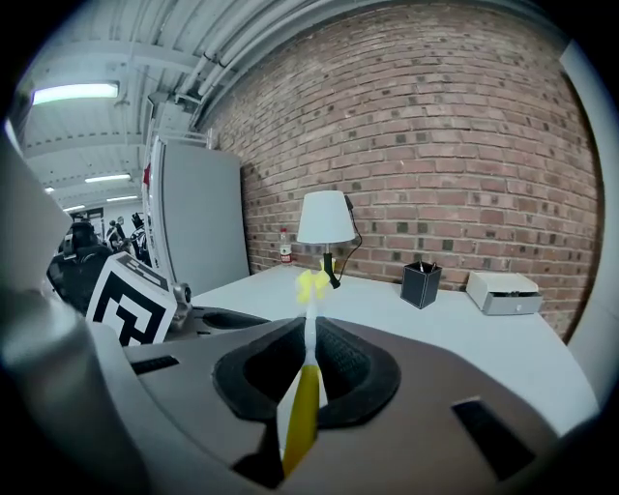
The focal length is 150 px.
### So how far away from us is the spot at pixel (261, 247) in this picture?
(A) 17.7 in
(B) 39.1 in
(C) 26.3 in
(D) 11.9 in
B

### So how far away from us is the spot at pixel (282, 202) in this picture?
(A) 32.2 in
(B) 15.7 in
A

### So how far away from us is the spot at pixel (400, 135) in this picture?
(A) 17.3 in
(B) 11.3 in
A

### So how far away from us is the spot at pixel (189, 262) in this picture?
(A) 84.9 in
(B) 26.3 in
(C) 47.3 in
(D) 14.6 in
B

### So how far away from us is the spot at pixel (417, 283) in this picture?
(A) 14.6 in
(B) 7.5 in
A

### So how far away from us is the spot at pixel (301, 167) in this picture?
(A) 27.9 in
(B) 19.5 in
A

